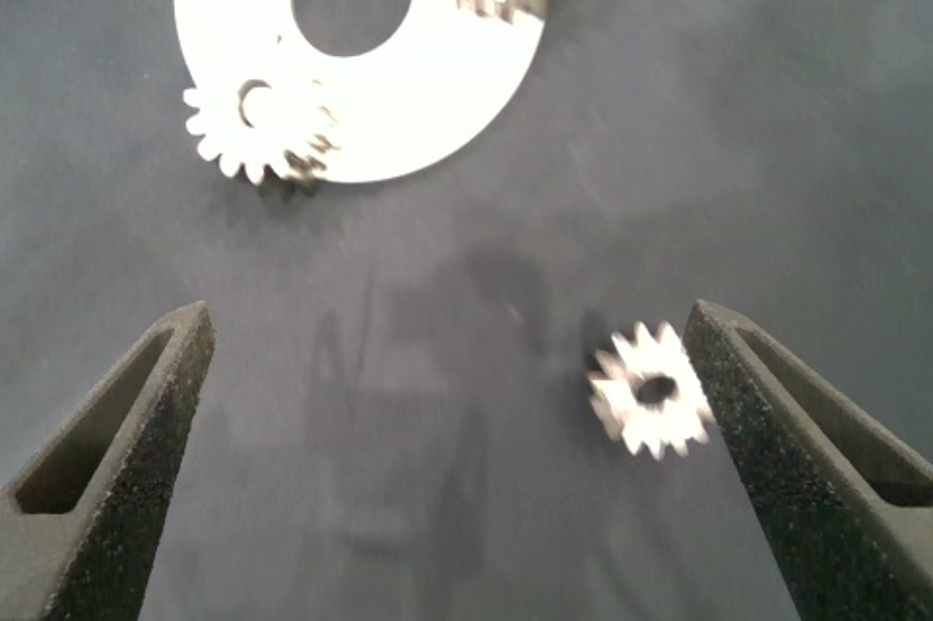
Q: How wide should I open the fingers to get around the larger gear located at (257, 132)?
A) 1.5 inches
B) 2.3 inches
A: A
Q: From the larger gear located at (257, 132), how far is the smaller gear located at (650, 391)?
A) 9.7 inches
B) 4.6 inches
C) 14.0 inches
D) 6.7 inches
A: D
